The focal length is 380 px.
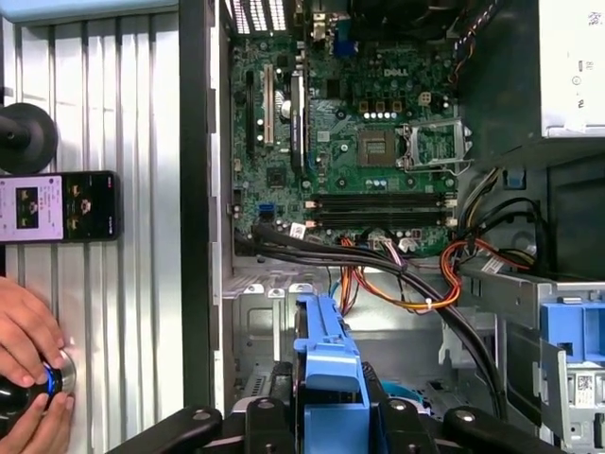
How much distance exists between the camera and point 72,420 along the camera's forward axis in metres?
0.433

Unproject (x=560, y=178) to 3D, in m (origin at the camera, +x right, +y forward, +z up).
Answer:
(0.275, 0.396, 0.057)

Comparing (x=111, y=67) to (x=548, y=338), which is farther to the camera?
(x=111, y=67)

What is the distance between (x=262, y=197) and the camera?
41.1cm

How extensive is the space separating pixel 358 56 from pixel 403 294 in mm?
262

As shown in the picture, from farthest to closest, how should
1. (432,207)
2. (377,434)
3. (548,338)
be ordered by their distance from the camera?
(432,207), (548,338), (377,434)

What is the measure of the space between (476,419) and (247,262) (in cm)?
33.4

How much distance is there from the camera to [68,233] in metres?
0.421

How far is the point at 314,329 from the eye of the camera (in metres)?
0.157

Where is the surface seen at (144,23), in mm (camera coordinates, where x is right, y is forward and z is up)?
(-185, 432, 243)

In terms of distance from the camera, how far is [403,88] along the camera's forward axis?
0.410 meters

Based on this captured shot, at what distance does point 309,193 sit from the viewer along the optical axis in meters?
0.410

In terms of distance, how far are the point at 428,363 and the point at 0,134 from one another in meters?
0.530

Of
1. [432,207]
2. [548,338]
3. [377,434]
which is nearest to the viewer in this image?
[377,434]

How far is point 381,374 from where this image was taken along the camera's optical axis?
0.424 m

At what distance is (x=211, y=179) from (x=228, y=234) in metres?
0.143

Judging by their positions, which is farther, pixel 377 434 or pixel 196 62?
pixel 196 62

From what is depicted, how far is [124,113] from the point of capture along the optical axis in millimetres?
432

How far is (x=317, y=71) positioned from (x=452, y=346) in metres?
0.322

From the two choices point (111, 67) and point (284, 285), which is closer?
point (284, 285)

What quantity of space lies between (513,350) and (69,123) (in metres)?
0.514

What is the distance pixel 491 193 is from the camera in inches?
16.36

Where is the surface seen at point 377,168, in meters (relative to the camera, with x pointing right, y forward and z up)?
(0.082, 0.409, 0.068)
